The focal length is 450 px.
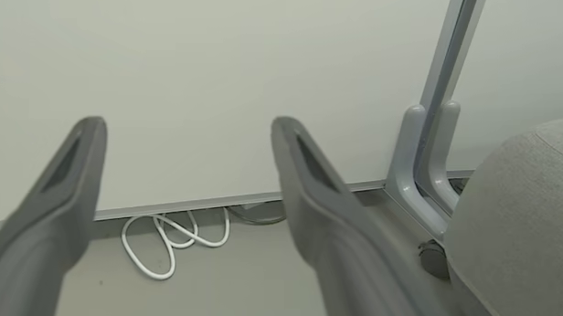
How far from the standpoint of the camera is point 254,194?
0.823 m

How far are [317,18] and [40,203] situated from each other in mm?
643

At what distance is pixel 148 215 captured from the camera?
2.504ft

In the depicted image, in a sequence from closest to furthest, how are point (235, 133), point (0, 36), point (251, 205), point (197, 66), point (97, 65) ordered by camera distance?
point (0, 36), point (97, 65), point (197, 66), point (235, 133), point (251, 205)

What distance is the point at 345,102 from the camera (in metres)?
0.783

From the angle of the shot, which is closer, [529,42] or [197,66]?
[197,66]

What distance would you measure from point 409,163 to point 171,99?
1.580 feet

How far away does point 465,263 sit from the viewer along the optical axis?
66.8 cm

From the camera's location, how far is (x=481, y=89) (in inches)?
35.21

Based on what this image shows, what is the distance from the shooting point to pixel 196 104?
2.219ft

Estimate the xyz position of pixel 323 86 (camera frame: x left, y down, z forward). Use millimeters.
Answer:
(-67, -118, 746)

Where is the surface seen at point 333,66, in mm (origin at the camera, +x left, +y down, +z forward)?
(-82, -148, 730)

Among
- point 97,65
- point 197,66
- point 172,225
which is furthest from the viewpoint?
point 172,225

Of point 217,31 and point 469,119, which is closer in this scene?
point 217,31

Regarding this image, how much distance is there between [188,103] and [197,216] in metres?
0.277

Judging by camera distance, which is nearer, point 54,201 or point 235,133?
point 54,201

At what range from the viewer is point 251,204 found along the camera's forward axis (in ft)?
2.969

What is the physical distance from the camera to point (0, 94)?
0.551 meters

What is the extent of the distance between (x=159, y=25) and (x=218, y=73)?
0.120 meters

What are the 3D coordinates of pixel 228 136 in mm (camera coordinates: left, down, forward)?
(88, -35, 732)

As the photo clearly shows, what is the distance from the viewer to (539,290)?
0.561 meters

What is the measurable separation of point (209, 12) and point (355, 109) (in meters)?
0.321

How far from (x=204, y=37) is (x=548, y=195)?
1.510 feet
